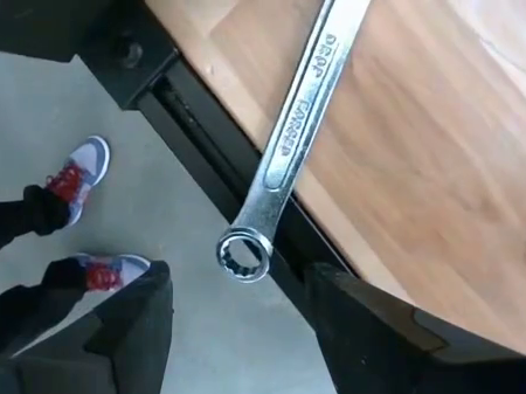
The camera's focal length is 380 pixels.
> What's the sideways correction so the jaws line up with the large wrench at column 292, row 129?
right: 0.4in
